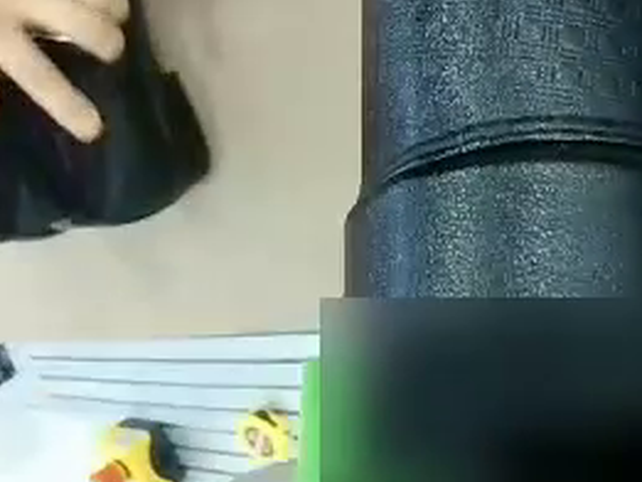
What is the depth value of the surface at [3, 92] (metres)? About 0.530 metres
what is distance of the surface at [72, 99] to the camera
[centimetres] About 46.7 centimetres
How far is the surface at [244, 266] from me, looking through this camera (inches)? About 23.2 inches
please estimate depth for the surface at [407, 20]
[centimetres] About 12.2 centimetres
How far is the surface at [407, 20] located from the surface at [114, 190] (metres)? About 0.416 metres
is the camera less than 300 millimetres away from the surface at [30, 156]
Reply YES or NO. NO
